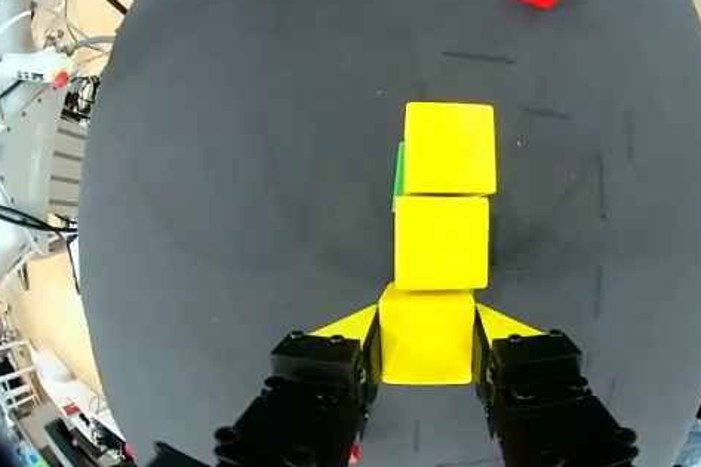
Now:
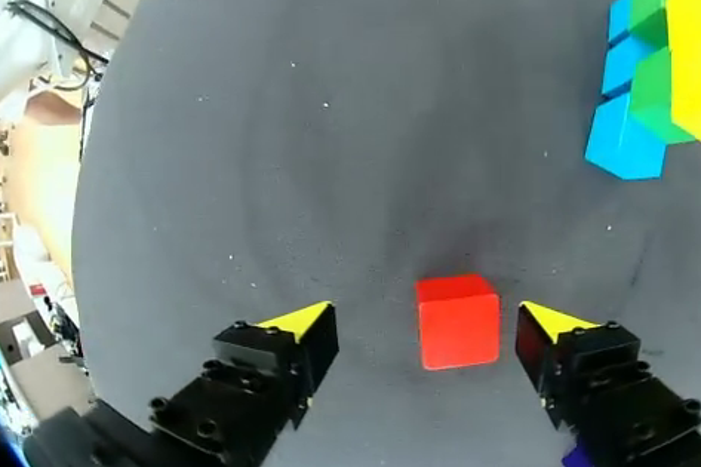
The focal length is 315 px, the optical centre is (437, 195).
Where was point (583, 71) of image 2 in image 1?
[379, 247]
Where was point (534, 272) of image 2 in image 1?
[382, 401]
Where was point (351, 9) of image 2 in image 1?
[205, 246]
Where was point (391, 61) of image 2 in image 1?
[241, 285]
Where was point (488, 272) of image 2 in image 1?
hidden
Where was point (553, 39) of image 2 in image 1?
[346, 226]
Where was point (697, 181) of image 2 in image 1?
[541, 288]
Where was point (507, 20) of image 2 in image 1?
[304, 224]
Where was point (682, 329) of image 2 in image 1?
hidden
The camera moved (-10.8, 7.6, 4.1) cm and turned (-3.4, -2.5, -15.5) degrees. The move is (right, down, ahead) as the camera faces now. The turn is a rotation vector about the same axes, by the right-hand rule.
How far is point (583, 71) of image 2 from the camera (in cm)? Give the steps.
In image 1: (379, 247)
Lens distortion: too large to triangulate
Depth by eye ≈ 14.3 cm
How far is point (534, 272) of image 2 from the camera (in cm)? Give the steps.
In image 1: (382, 401)
Lens distortion: too large to triangulate
Depth by eye ≈ 14.2 cm
